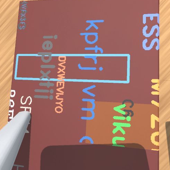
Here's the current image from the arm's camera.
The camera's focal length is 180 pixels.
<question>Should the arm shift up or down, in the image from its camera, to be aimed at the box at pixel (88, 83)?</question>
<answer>up</answer>
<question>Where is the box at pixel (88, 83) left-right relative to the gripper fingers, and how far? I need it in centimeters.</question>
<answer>0.9 left</answer>
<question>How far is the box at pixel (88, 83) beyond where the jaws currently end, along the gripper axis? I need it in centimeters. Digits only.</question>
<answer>0.8</answer>
